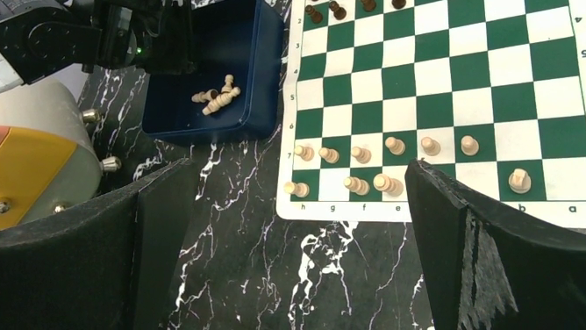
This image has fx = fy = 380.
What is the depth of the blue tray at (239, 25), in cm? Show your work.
True size ≈ 19.7 cm
Opposite edges: (207, 142), (219, 2)
Apparent size = √((219 − 207)² + (142 − 2)²) = 141 px
Distance = focal length × true size ÷ apparent size = 380 × 19.7 ÷ 141 = 53.1 cm
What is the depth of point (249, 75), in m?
0.455
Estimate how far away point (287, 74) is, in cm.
49.6
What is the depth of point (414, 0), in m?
0.437
